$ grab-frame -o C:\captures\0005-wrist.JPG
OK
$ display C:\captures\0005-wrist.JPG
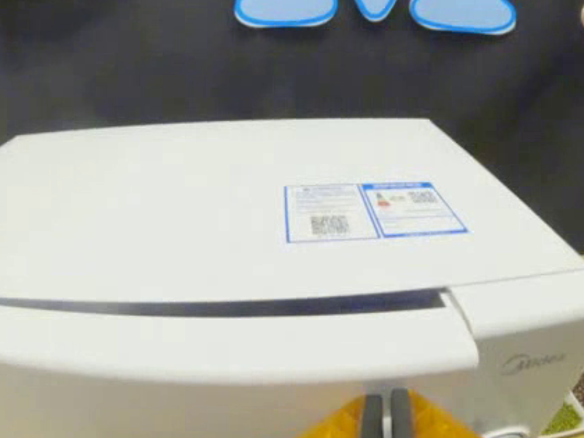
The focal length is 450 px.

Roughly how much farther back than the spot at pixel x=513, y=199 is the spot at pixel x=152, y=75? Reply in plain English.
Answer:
Along the optical axis, the spot at pixel x=152, y=75 is offset behind the spot at pixel x=513, y=199 by 25 cm.
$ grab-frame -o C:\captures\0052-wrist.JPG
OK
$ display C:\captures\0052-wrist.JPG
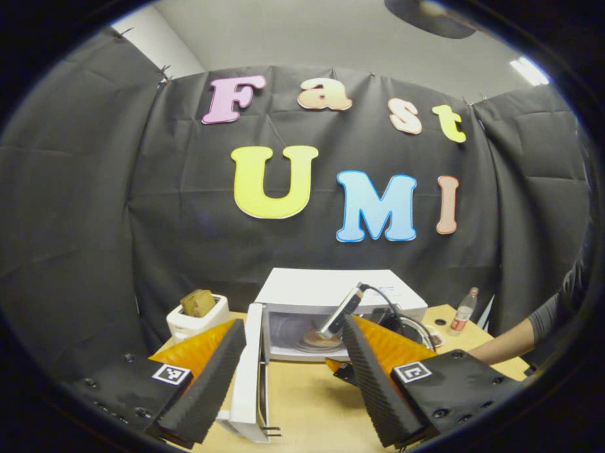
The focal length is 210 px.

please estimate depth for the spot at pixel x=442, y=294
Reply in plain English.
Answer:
In camera coordinates, the spot at pixel x=442, y=294 has a depth of 90 cm.
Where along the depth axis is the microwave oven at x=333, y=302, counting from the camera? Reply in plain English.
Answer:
The range from the camera to the microwave oven at x=333, y=302 is 48 cm.
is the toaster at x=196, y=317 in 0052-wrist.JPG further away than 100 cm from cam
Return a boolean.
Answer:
False
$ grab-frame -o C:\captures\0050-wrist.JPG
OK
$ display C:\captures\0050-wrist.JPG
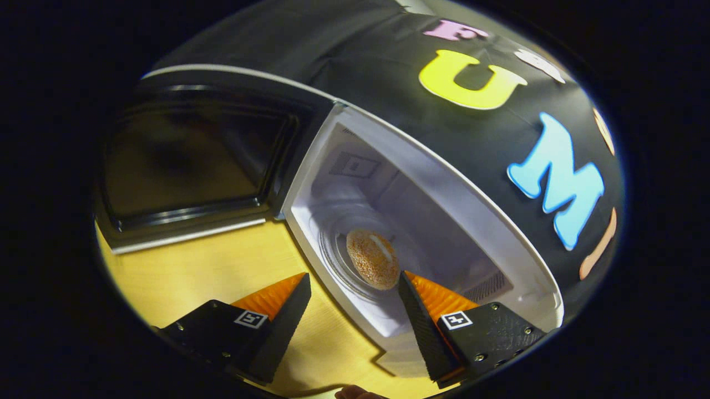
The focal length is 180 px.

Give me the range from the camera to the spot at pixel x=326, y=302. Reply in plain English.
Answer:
The camera sees the spot at pixel x=326, y=302 at a depth of 26 cm.
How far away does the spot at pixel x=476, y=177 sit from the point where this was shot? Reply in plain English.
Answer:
Measured from the camera, the spot at pixel x=476, y=177 is 48 cm away.
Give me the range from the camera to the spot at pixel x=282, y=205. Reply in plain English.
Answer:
From the lens, the spot at pixel x=282, y=205 is about 34 cm away.
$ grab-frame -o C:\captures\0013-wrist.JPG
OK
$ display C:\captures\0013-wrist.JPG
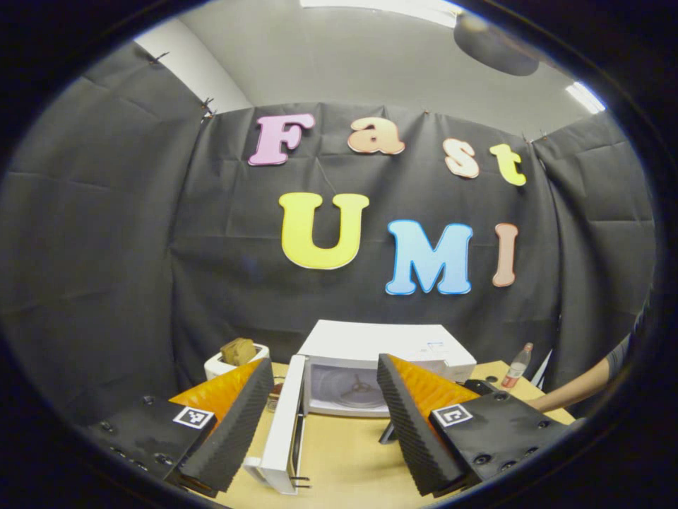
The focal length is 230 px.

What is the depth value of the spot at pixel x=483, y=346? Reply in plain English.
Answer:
Looking through the camera, the spot at pixel x=483, y=346 is about 83 cm away.
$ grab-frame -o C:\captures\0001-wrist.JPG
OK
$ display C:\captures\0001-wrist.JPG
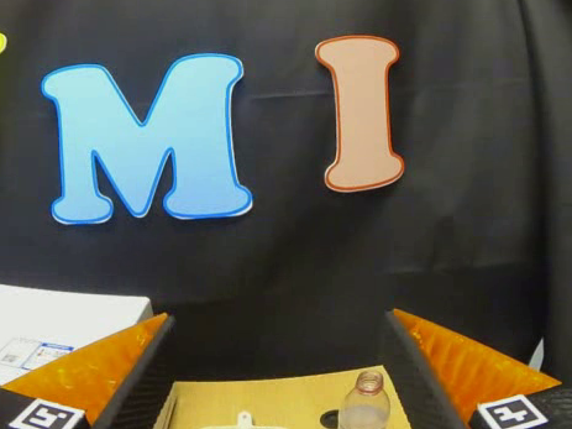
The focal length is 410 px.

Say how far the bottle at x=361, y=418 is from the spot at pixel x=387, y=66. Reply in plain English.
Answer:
The segment joining the bottle at x=361, y=418 and the spot at pixel x=387, y=66 has a length of 63 cm.
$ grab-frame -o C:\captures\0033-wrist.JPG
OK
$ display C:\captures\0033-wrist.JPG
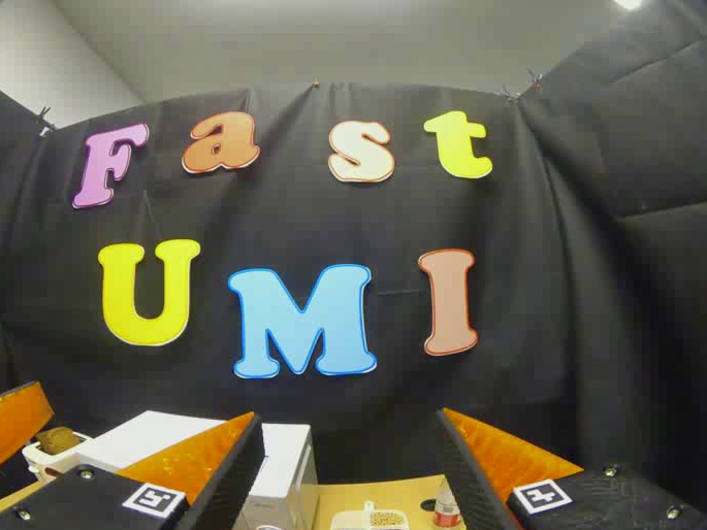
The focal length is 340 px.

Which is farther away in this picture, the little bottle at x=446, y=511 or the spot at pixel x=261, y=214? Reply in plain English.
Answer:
Measured from the camera, the farther of the little bottle at x=446, y=511 and the spot at pixel x=261, y=214 is the spot at pixel x=261, y=214.
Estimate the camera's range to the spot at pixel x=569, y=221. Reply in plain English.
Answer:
The camera is separated from the spot at pixel x=569, y=221 by 79 cm.
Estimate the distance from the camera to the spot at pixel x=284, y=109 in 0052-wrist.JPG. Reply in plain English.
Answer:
Measured from the camera, the spot at pixel x=284, y=109 in 0052-wrist.JPG is 83 cm away.
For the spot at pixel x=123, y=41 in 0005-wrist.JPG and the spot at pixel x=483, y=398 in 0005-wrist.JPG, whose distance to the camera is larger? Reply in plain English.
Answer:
Of the spot at pixel x=123, y=41 in 0005-wrist.JPG and the spot at pixel x=483, y=398 in 0005-wrist.JPG, the camera is farther from the spot at pixel x=123, y=41 in 0005-wrist.JPG.
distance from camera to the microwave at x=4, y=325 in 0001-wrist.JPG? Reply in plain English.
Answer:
From the lens, the microwave at x=4, y=325 in 0001-wrist.JPG is about 41 cm away.
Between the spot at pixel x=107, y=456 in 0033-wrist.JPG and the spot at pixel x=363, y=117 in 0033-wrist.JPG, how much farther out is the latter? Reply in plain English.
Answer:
The extra depth of the spot at pixel x=363, y=117 in 0033-wrist.JPG over the spot at pixel x=107, y=456 in 0033-wrist.JPG is 58 cm.
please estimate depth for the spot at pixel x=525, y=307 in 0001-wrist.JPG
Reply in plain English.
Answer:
The distance between the lens and the spot at pixel x=525, y=307 in 0001-wrist.JPG is 74 cm.
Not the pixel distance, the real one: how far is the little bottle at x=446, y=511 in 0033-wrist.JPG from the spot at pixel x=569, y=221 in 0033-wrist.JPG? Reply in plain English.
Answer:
The segment joining the little bottle at x=446, y=511 in 0033-wrist.JPG and the spot at pixel x=569, y=221 in 0033-wrist.JPG has a length of 88 cm.
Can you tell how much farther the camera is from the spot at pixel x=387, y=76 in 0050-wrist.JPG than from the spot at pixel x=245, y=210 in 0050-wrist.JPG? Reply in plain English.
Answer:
The spot at pixel x=387, y=76 in 0050-wrist.JPG is farther from the camera than the spot at pixel x=245, y=210 in 0050-wrist.JPG by 27 cm.
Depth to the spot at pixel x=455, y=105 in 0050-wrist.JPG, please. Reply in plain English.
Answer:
The spot at pixel x=455, y=105 in 0050-wrist.JPG lies at roughly 47 cm from the camera.
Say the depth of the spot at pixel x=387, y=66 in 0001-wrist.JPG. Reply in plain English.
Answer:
The camera is separated from the spot at pixel x=387, y=66 in 0001-wrist.JPG by 64 cm.
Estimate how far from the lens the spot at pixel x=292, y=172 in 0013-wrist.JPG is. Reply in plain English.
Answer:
The spot at pixel x=292, y=172 in 0013-wrist.JPG appears at a camera distance of 90 cm.
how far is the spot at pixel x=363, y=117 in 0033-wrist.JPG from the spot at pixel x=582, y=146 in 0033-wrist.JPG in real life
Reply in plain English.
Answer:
distance from the spot at pixel x=582, y=146 in 0033-wrist.JPG to the spot at pixel x=363, y=117 in 0033-wrist.JPG is roughly 66 cm
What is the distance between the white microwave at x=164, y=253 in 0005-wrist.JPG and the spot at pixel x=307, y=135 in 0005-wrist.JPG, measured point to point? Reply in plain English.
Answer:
The straight-line distance between the white microwave at x=164, y=253 in 0005-wrist.JPG and the spot at pixel x=307, y=135 in 0005-wrist.JPG is 20 cm.
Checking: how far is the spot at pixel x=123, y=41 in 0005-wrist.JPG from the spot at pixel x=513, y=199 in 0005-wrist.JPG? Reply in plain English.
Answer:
The actual distance between the spot at pixel x=123, y=41 in 0005-wrist.JPG and the spot at pixel x=513, y=199 in 0005-wrist.JPG is close to 46 cm.
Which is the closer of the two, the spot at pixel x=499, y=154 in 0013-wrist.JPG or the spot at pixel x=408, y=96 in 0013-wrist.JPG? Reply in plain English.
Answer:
Checking the spot at pixel x=499, y=154 in 0013-wrist.JPG against the spot at pixel x=408, y=96 in 0013-wrist.JPG, the one with less depth is the spot at pixel x=499, y=154 in 0013-wrist.JPG.
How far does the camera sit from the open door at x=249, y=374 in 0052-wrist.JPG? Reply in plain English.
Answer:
The range from the camera to the open door at x=249, y=374 in 0052-wrist.JPG is 24 cm.
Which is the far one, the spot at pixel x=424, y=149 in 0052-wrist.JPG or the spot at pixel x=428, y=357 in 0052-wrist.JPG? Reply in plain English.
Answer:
Between the spot at pixel x=424, y=149 in 0052-wrist.JPG and the spot at pixel x=428, y=357 in 0052-wrist.JPG, the greater distance from the camera belongs to the spot at pixel x=424, y=149 in 0052-wrist.JPG.
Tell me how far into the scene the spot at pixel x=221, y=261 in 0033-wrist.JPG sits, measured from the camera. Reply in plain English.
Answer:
The depth at the spot at pixel x=221, y=261 in 0033-wrist.JPG is 80 cm.
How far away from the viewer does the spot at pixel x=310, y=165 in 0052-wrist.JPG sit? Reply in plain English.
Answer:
The spot at pixel x=310, y=165 in 0052-wrist.JPG has a depth from the camera of 84 cm.
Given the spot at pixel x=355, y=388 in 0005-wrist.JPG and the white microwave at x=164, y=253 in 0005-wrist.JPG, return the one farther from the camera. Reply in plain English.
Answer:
From the camera's viewpoint, the farther of the spot at pixel x=355, y=388 in 0005-wrist.JPG and the white microwave at x=164, y=253 in 0005-wrist.JPG is the white microwave at x=164, y=253 in 0005-wrist.JPG.
